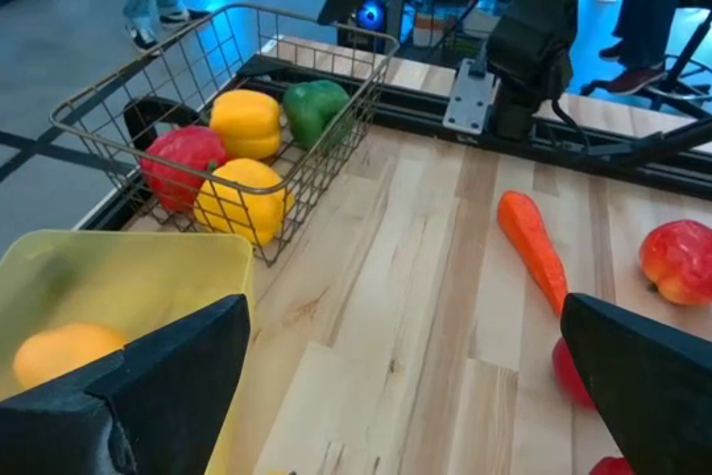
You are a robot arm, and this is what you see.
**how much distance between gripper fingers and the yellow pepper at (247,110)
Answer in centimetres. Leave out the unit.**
41.2

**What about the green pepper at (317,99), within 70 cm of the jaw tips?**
yes

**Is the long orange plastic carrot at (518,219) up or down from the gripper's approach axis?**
down

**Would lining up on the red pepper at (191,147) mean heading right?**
no

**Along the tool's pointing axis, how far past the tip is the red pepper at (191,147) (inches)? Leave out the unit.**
12.7

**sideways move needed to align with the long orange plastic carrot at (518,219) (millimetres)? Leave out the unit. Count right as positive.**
143

